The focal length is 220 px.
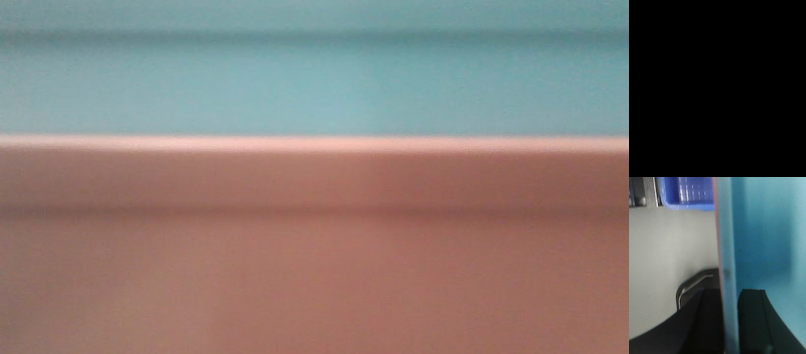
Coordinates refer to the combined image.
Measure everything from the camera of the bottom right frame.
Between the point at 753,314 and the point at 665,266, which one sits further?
the point at 665,266

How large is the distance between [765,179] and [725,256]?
0.296ft

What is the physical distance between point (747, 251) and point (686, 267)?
36.93 inches

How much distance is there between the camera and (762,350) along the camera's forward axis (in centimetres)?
6.7

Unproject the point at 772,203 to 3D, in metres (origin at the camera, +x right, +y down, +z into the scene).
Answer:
(0.041, -0.046, 0.158)

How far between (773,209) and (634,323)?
0.985m

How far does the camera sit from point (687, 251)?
3.358 ft

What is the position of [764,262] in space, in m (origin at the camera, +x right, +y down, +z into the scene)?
(0.036, -0.002, 0.164)

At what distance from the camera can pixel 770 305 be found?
0.321 feet

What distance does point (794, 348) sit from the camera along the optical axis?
0.069 m

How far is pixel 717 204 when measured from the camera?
0.312 feet

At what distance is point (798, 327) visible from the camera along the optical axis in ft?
0.566

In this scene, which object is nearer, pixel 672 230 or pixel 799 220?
pixel 799 220

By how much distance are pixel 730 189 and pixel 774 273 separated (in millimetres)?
70

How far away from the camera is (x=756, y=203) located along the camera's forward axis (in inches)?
6.20

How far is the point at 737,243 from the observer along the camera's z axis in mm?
160

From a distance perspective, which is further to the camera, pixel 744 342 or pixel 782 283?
pixel 782 283
